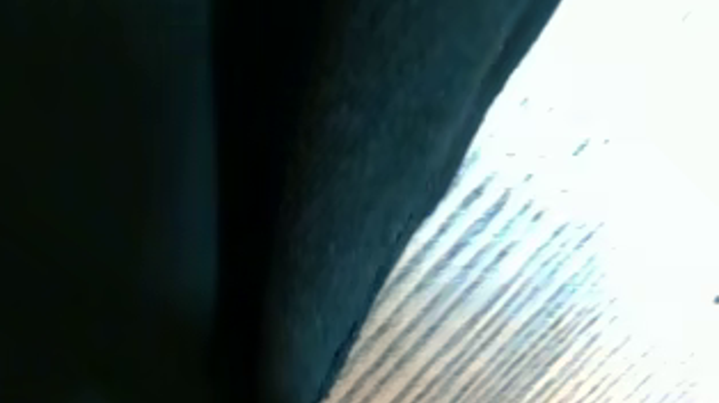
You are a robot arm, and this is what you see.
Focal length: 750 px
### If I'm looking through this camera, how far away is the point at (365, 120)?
90mm

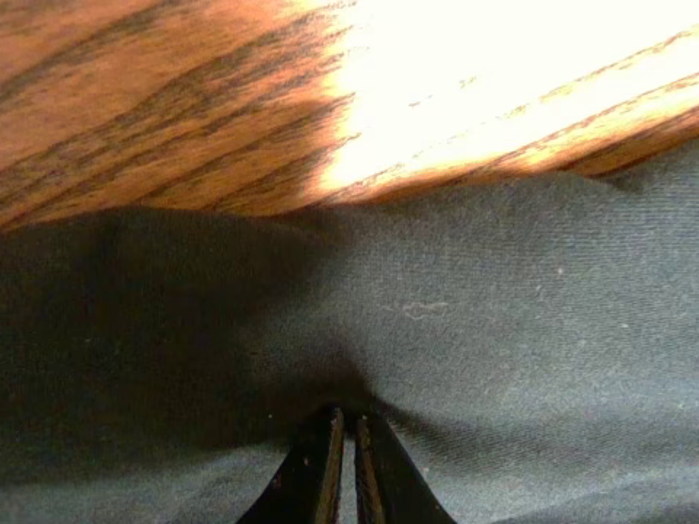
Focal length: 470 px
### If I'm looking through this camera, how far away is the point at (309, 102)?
83mm

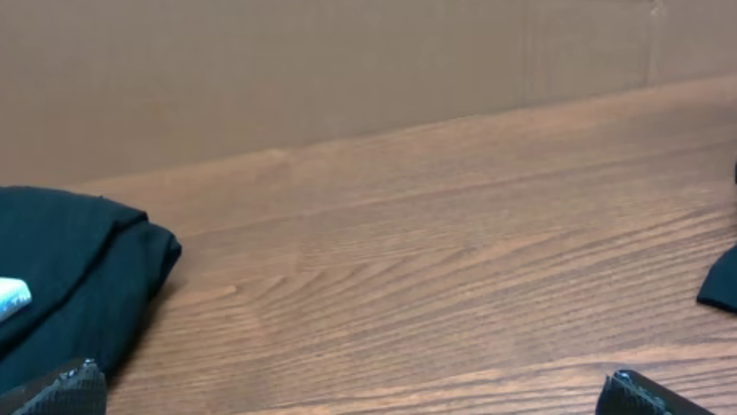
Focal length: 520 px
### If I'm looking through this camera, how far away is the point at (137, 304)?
337mm

